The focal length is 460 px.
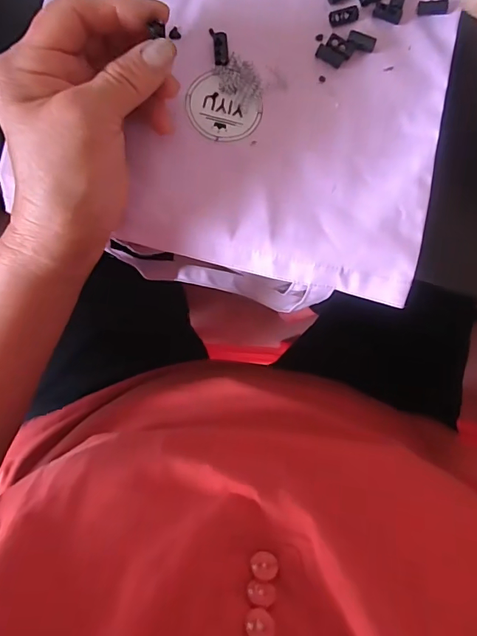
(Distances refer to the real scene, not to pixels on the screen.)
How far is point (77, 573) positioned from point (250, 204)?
20.4 centimetres

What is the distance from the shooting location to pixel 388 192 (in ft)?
0.91

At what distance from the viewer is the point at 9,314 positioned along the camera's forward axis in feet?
0.80

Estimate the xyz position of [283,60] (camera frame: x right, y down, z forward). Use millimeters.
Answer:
(29, -166, 277)

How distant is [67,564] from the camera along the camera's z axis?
20.3 centimetres

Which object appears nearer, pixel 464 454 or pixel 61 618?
pixel 61 618

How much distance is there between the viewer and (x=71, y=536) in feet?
0.70

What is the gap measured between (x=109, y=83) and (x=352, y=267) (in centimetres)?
17.2

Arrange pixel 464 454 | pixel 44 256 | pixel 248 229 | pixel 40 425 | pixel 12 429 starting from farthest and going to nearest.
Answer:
pixel 464 454 > pixel 40 425 > pixel 12 429 > pixel 248 229 > pixel 44 256

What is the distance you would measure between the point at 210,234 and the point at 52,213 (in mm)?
96

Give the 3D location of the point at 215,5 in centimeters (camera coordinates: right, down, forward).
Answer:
(-1.5, -20.3, 27.6)

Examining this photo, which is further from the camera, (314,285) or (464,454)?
(464,454)

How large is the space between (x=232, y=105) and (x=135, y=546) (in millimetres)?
246

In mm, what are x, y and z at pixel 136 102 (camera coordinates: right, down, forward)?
(-52, -110, 223)

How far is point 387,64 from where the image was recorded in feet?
0.91

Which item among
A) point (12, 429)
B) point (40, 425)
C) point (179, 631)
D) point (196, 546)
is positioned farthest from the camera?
point (40, 425)

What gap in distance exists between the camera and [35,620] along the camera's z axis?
18.3 centimetres

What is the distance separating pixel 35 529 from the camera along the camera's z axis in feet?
0.71

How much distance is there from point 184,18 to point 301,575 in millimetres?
318

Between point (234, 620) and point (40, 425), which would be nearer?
point (234, 620)

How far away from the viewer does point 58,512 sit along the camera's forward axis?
225 mm

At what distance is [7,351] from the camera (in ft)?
0.85

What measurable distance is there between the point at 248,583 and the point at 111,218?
7.39 inches
